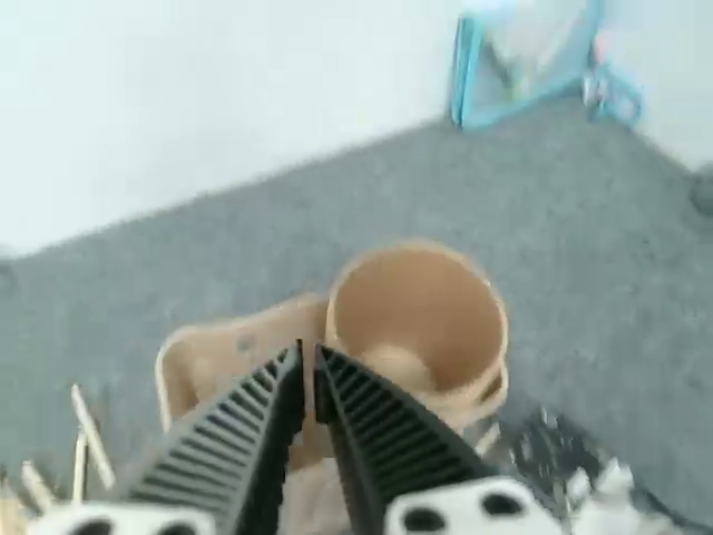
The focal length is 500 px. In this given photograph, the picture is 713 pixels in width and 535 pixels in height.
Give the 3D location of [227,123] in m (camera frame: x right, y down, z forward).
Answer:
(-0.115, -0.134, 0.458)

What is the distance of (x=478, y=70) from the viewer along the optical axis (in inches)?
21.24

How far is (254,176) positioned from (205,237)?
0.09m

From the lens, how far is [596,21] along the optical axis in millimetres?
580

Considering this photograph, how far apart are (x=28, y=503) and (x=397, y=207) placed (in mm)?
363

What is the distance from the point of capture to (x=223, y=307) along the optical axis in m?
0.41

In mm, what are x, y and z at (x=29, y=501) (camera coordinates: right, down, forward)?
(-199, 141, 307)

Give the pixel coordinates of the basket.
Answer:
[212, 354]

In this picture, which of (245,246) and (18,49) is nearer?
(18,49)

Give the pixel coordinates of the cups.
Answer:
(418, 318)

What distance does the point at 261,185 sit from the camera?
493 millimetres

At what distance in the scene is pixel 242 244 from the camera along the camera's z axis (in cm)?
45.1

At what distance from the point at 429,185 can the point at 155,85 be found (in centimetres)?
26.3

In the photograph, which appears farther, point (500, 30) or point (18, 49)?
point (500, 30)

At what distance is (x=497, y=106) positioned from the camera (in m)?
0.58

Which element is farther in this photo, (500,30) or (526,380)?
(500,30)

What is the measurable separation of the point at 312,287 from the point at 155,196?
0.581 feet

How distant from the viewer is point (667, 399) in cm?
39.1

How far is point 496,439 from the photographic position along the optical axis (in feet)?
1.16
